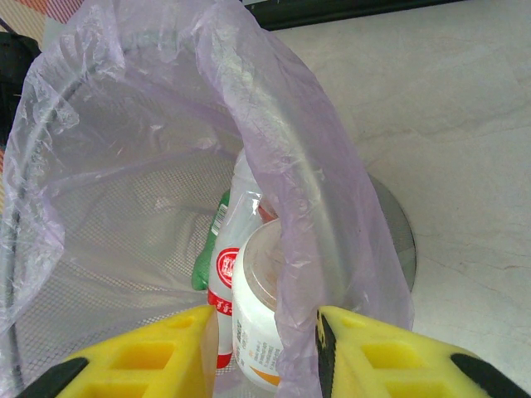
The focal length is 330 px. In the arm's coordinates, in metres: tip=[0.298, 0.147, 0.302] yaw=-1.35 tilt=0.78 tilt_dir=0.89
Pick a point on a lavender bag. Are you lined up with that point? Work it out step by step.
Lavender bag: at (289, 166)
Where the gripper would land if lowered straight down: (287, 314)
Gap right in the picture ≈ 0.005 m
Gap up in the picture ≈ 0.046 m
Picture right, in the arm's axes = (cos(yaw), sin(yaw)) = (cos(-1.35), sin(-1.35)) = (0.219, -0.976)
Picture up, in the arm's axes = (-sin(yaw), cos(yaw)) = (0.976, 0.219)
Move = gap right * picture right + gap up * picture up = 0.005 * (0.219, -0.976) + 0.046 * (0.976, 0.219) = (0.046, 0.005) m
Goal = tip + move = (0.298, 0.147) + (0.046, 0.005) = (0.344, 0.152) m
Distance to move = sqrt(0.046^2 + 0.005^2) = 0.046 m
Lined up (within 0.02 m)? 0.046 >= 0.02, so no
